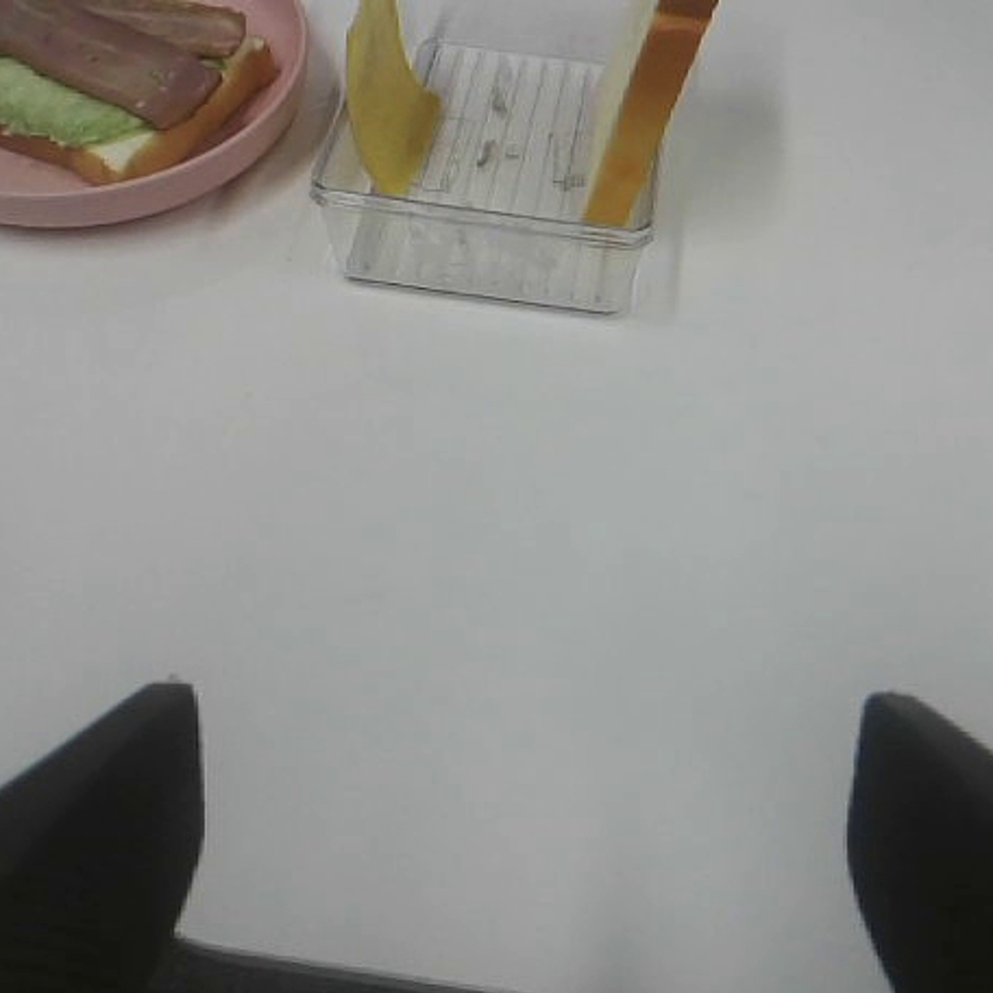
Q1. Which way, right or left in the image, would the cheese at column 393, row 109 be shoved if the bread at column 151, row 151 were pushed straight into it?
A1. Right.

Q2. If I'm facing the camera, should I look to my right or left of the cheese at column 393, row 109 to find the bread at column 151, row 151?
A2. Right.

